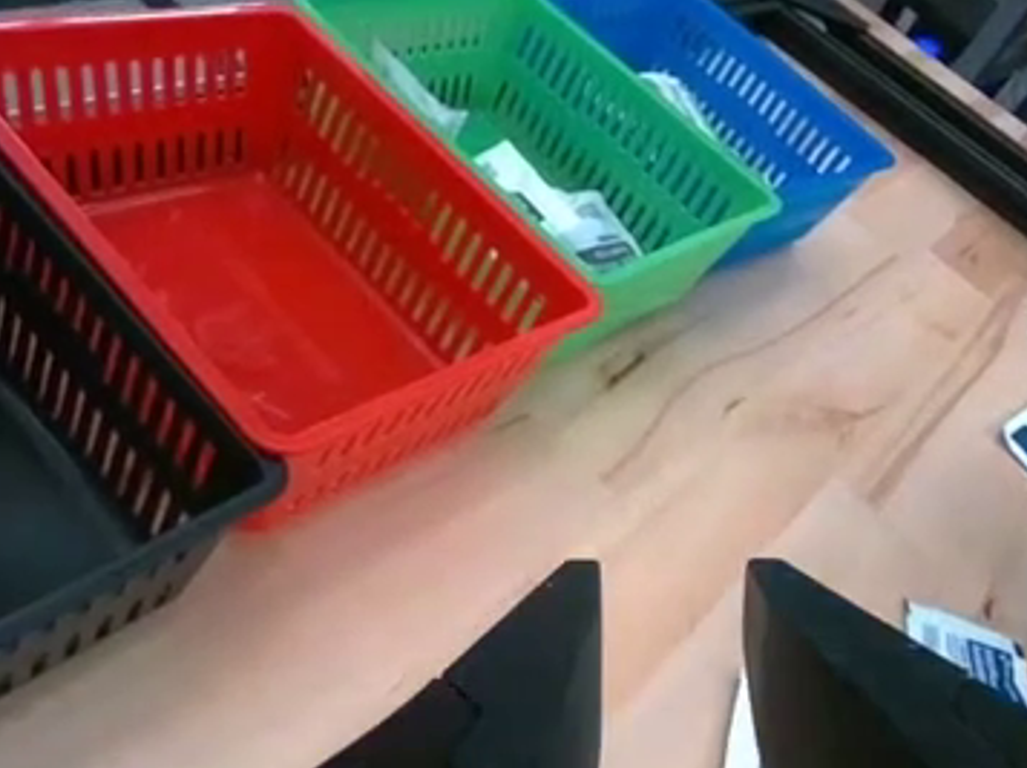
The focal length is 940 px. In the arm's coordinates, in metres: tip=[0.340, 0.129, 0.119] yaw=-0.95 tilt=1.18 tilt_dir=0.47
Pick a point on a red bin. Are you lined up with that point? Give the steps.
Red bin: pixel (257, 283)
Where the gripper would land, going straight down: below the image
Gap right in the image ≈ -0.082 m
Gap up in the image ≈ 0.181 m
Image right, in the arm's axes = (cos(yaw), sin(yaw)) = (cos(-0.95), sin(-0.95)) = (0.582, -0.813)
Image up, in the arm's axes = (-sin(yaw), cos(yaw)) = (0.813, 0.582)
Move = gap right × image right + gap up × image up = -0.082 × (0.582, -0.813) + 0.181 × (0.813, 0.582) = (0.099, 0.172) m
Target = tip + move = (0.340, 0.129) + (0.099, 0.172) = (0.439, 0.301) m
Length of the move = √(0.099² + 0.172²) = 0.198 m
Lined up (within 0.02 m)? 0.198 ≥ 0.02, so no
